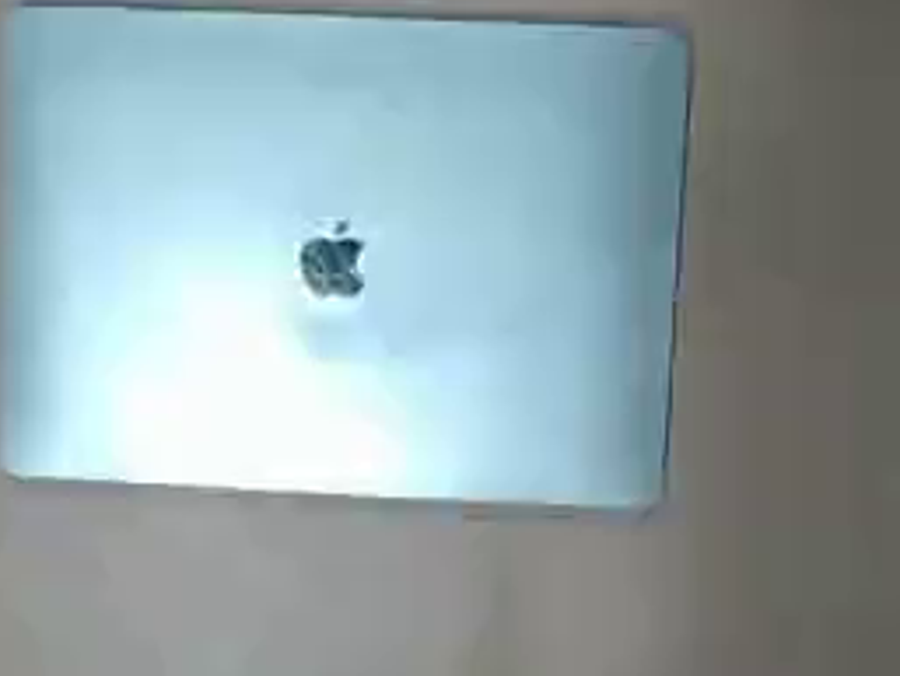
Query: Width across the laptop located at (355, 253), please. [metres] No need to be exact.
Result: approx. 0.21 m
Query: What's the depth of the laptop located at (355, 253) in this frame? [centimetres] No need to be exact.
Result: approx. 61 cm
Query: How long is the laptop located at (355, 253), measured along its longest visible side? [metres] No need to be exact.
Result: approx. 0.30 m
